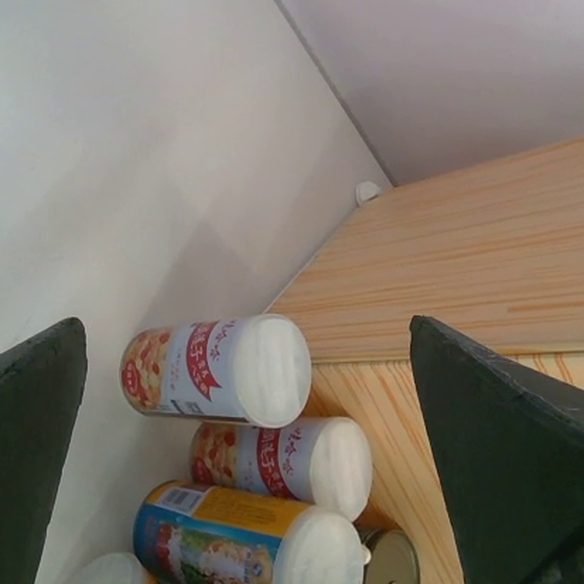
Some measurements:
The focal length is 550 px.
Q: If y coordinates were measured upward from the bottom edge of the photo, which of the dark can at pixel <393, 569> or the white-lidded can at pixel <232, 369> would have the larger y?
Options: the dark can | the white-lidded can
A: the white-lidded can
Q: If y coordinates were measured upward from the bottom edge of the photo, which of the dark can at pixel <393, 569> or the white-lidded can at pixel <232, 369> would have the larger y?
Options: the dark can | the white-lidded can
A: the white-lidded can
